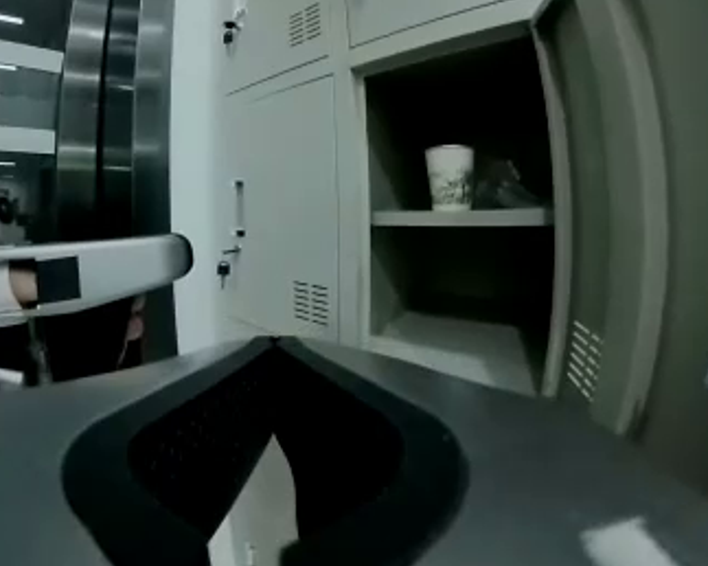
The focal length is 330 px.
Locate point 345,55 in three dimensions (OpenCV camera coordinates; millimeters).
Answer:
(-1, -320, 400)

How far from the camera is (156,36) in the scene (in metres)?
0.42

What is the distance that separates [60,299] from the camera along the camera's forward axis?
115 millimetres

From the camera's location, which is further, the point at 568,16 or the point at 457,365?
the point at 457,365

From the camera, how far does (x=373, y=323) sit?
0.59 meters

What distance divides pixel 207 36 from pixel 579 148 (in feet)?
2.30

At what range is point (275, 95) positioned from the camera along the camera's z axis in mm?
481

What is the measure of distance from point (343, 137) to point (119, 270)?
0.38 metres

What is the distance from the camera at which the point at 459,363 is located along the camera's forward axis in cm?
49.7

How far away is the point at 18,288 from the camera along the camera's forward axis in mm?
105

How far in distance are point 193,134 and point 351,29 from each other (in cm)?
37.9

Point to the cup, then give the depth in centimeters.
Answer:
(450,178), 44.0 centimeters

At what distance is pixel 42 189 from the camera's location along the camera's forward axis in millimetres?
476

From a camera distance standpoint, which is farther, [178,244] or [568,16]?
[568,16]

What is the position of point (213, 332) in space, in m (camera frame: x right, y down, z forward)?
(-0.294, 0.117, 0.689)

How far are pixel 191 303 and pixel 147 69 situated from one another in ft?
1.55

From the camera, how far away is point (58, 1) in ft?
1.17

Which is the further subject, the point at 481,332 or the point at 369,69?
the point at 481,332
